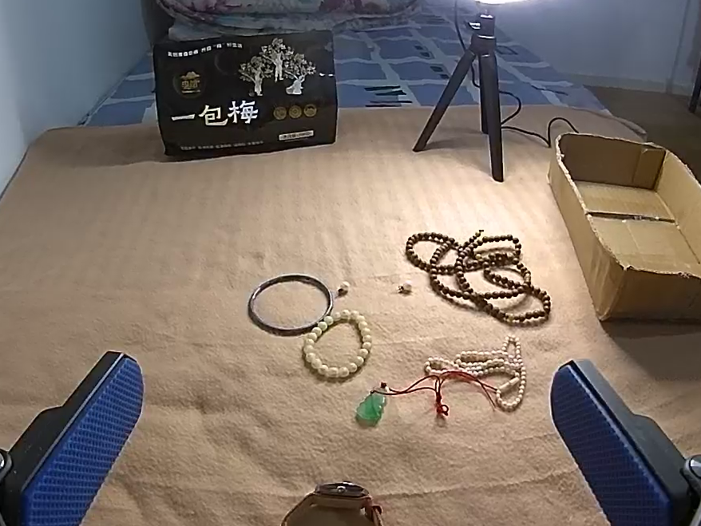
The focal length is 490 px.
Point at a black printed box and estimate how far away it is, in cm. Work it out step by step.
Pixel: (227, 96)
Opposite edges: (156, 101), (335, 86)
Span in the image = sqrt((335 - 156)^2 + (101 - 86)^2) = 180 px
Real span ≈ 23.3 cm
Depth = focal length * real span / span in the image = 490 * 23.3 / 180 = 63.4 cm
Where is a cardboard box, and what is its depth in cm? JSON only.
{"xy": [658, 251], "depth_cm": 45.3}
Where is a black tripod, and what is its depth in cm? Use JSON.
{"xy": [481, 49], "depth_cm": 56.4}
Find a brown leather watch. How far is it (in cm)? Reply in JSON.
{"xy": [330, 496], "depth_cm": 25.7}
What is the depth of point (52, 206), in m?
0.531
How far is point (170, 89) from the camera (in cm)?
58.1
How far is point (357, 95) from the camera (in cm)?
84.6
